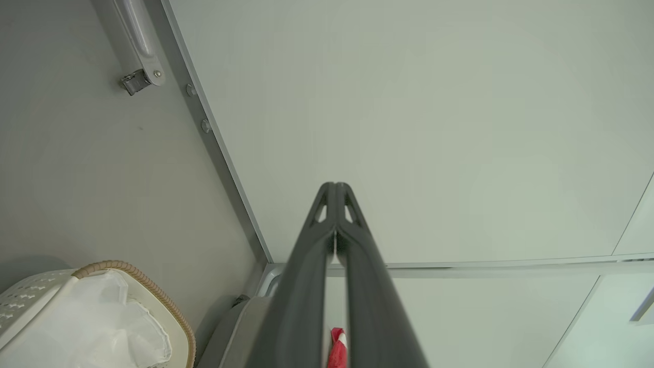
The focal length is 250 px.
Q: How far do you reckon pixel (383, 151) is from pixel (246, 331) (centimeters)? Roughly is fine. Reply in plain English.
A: Going straight from pixel (383, 151) to pixel (246, 331) covers 55 centimeters.
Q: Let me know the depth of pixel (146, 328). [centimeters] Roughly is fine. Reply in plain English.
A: Measured from the camera, pixel (146, 328) is 39 centimeters away.
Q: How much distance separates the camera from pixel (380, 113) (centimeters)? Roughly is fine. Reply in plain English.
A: From the viewpoint of this photo, pixel (380, 113) is 56 centimeters away.
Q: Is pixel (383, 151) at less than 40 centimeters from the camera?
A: No
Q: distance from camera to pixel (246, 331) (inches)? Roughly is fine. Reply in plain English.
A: From the viewpoint of this photo, pixel (246, 331) is 24 inches away.
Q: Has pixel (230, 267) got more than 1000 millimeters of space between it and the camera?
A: No
